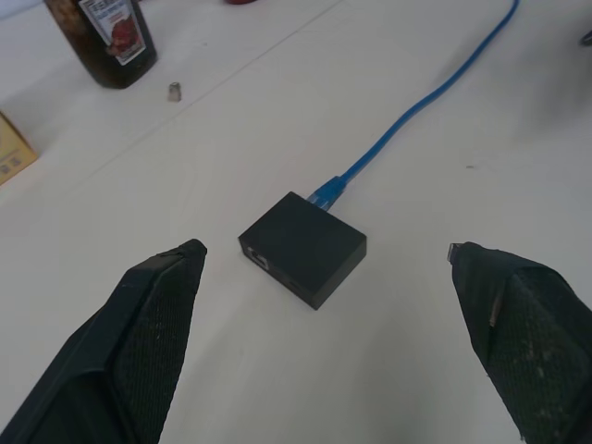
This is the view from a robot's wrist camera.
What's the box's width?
57 mm

